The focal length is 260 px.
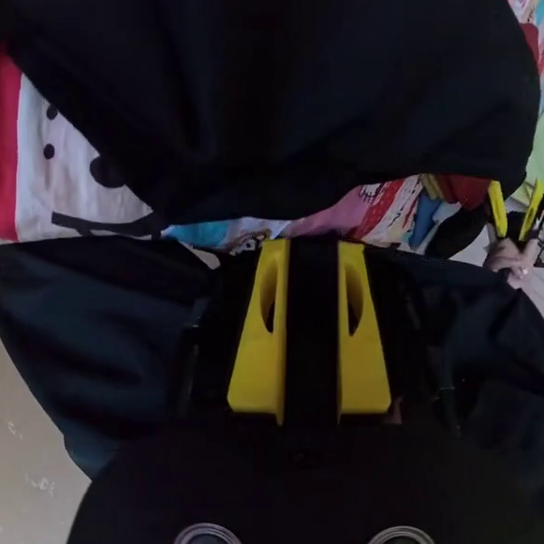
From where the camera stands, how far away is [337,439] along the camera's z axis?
5.0 centimetres

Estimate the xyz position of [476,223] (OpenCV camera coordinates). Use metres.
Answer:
(0.453, -0.103, 0.464)

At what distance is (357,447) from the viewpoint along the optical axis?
0.048 metres

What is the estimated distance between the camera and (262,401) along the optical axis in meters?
0.066

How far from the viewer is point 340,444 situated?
0.049m

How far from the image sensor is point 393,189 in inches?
13.79

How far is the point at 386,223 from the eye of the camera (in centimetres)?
42.7

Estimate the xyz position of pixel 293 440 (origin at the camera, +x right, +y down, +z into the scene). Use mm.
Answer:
(3, 37, 51)

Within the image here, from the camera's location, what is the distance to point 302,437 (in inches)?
2.04

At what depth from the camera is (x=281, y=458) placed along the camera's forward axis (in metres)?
0.049

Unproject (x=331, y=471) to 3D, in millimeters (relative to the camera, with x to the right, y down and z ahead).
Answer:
(10, 42, 45)

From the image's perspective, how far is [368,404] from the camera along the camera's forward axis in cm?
6.1
